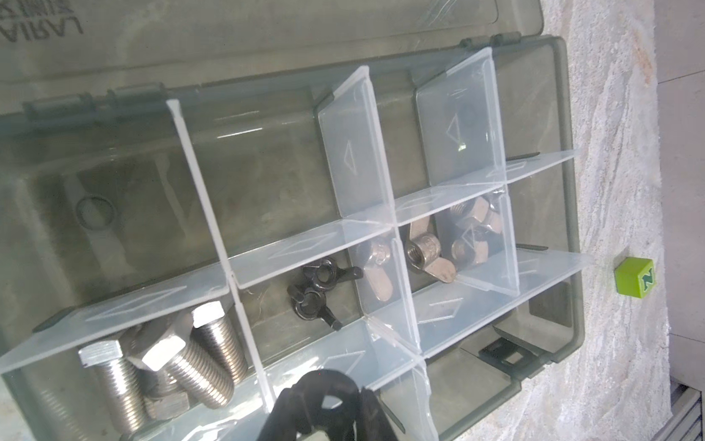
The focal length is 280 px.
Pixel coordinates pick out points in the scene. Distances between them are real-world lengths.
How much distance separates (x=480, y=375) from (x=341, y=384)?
0.495 ft

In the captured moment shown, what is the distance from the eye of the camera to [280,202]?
15.9cm

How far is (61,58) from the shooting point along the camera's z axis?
0.113 m

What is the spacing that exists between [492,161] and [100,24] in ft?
0.663

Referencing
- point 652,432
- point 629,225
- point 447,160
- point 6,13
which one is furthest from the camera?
point 652,432

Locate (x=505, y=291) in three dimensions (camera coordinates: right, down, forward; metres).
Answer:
(0.089, 0.040, 0.176)

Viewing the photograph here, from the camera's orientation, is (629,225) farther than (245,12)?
Yes

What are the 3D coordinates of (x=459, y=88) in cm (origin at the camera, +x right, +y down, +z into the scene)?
(5.9, -6.9, 17.4)

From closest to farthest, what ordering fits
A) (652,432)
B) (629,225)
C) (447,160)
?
(447,160) < (629,225) < (652,432)

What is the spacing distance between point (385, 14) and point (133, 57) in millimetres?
143

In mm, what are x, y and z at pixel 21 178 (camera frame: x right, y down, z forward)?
(-143, -17, 108)

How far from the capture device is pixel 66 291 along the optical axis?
11.6 cm

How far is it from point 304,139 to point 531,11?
0.218 m

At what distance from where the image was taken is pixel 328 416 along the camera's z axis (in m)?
0.084

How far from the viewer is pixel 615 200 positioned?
33.1cm

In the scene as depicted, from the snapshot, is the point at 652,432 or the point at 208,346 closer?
the point at 208,346

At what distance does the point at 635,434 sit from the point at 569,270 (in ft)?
1.246

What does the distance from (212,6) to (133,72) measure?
4.9cm

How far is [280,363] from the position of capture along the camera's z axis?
6.28 inches

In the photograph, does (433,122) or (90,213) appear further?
(433,122)

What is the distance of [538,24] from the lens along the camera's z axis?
0.256 m

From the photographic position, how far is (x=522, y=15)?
0.246 m

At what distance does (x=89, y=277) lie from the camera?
0.119m
